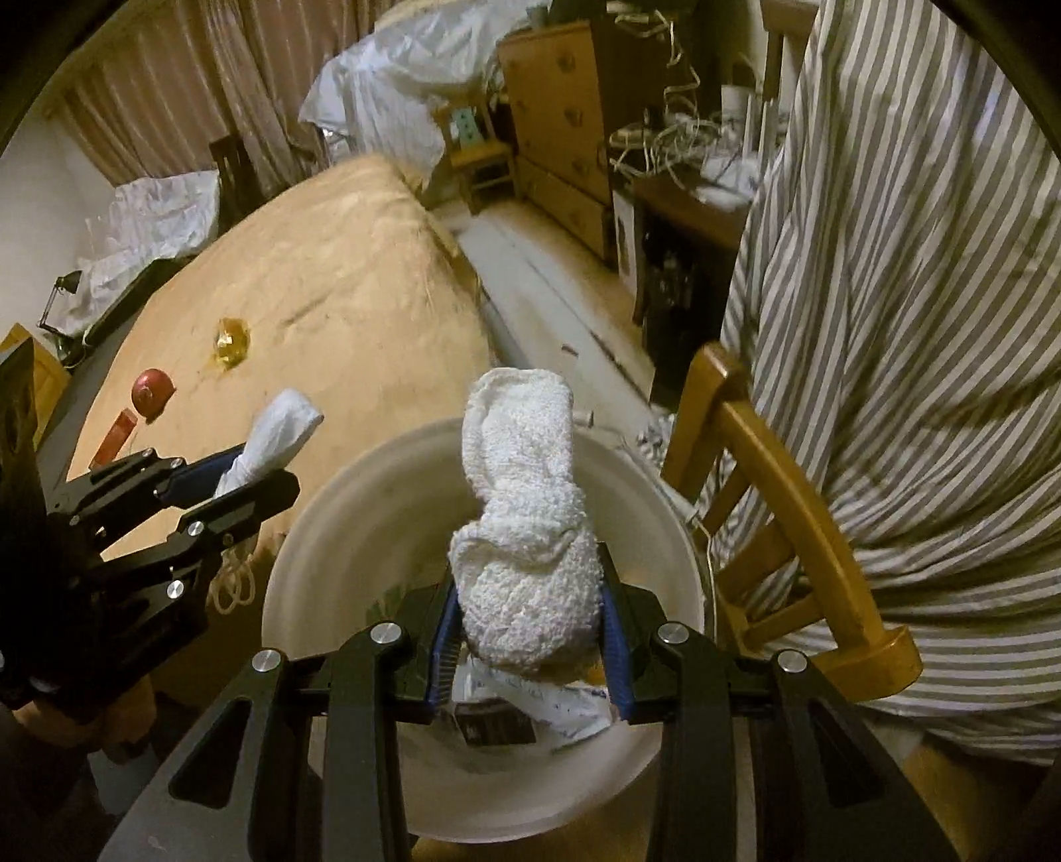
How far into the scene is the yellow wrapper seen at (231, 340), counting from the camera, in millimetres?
430 millimetres
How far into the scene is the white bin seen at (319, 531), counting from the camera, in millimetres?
247 millimetres
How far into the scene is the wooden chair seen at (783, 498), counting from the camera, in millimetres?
229 millimetres
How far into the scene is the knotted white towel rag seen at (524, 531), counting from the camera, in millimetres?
97 millimetres
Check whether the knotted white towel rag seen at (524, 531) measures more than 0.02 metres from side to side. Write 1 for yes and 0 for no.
1
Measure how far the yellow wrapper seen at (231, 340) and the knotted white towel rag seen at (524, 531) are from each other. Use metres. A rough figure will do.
0.55 metres
